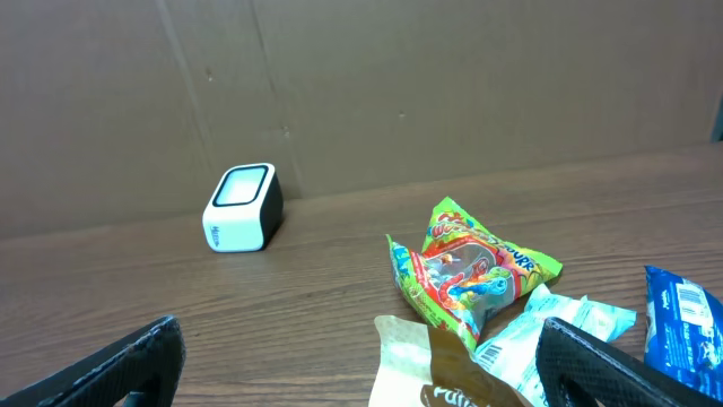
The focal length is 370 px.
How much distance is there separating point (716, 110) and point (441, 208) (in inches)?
19.00

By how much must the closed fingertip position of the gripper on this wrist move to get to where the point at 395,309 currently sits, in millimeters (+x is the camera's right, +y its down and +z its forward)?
(38, 72, 271)

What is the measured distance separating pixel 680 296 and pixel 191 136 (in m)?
0.671

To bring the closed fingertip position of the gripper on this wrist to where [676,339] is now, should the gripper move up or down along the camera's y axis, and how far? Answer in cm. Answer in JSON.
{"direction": "down", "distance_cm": 5.9}

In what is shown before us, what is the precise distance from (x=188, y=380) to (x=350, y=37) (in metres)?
0.483

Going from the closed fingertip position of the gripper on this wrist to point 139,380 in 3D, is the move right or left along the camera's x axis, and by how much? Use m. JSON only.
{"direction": "left", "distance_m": 0.047}

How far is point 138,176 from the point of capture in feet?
2.236

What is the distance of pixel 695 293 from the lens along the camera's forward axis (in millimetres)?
269

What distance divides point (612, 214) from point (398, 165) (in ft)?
1.030

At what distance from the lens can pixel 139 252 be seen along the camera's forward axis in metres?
0.583

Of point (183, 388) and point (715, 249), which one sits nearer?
point (183, 388)

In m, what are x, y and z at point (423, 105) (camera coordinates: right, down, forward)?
(0.103, -0.153, 0.580)

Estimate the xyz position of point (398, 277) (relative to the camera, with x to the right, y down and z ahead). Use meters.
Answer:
(0.038, 0.072, 0.349)

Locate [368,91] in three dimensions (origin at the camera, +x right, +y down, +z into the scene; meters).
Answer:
(0.017, -0.175, 0.578)

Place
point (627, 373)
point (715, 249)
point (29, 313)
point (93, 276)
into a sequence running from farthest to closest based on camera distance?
point (93, 276) > point (29, 313) > point (715, 249) > point (627, 373)

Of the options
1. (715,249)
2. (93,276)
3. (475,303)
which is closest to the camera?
(475,303)

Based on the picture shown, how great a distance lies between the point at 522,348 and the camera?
25.6cm

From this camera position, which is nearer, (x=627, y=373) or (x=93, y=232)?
(x=627, y=373)

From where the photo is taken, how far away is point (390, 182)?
2.106ft

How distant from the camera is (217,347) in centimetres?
36.0

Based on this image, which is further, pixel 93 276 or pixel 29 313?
pixel 93 276

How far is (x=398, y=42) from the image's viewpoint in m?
0.543

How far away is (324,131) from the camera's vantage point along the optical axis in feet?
2.011

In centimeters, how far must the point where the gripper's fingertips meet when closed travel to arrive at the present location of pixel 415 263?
25.7

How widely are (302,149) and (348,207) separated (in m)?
0.133

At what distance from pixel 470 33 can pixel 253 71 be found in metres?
0.335

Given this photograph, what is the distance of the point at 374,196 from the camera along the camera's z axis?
0.614 metres
